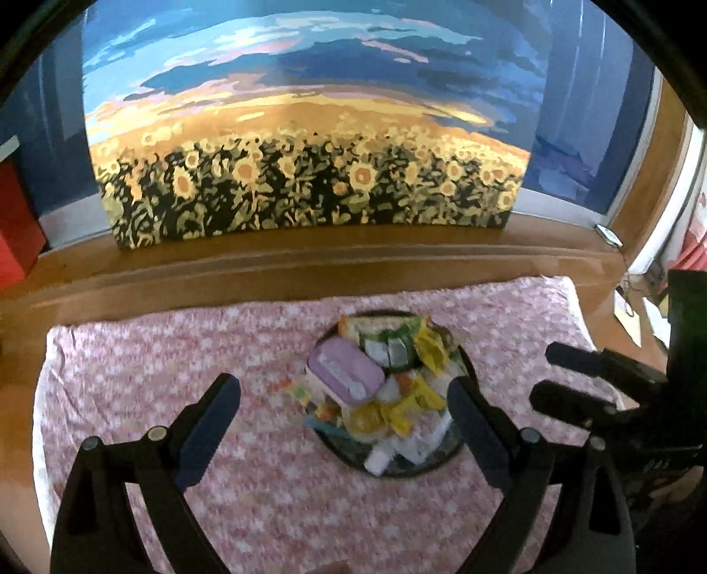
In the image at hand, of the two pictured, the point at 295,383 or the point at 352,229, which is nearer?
the point at 295,383

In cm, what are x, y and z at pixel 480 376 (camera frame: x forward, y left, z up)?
(26.7, -15.6, -8.5)

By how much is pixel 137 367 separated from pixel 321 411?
209mm

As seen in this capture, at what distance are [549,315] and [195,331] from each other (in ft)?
1.592

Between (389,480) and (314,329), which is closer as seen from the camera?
(389,480)

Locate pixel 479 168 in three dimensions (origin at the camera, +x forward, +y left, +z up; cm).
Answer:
(25.4, -15.8, 15.2)

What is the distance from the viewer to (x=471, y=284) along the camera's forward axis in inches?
12.95

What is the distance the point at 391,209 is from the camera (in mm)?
278

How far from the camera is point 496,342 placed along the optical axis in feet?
0.978

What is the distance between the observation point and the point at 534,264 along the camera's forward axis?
0.329 metres

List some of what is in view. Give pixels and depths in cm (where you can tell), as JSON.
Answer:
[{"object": "red box", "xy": [17, 225]}, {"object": "sunflower-field painting", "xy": [305, 132], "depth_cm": 20.3}, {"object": "pink star-print cloth", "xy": [176, 353], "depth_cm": 24.0}, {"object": "dark round tray", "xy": [446, 457], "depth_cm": 20.1}, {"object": "lilac flat pack", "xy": [347, 371], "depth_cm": 20.3}, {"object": "wooden ledge", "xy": [309, 261], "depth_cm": 25.7}]

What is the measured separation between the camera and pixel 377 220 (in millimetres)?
284

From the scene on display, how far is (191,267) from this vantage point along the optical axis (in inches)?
9.17

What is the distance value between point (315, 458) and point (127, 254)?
291mm

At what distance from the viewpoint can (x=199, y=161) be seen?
197mm

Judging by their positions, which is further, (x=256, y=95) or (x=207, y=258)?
(x=207, y=258)

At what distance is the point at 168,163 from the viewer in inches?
7.38

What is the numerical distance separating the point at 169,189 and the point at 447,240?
11.97 inches
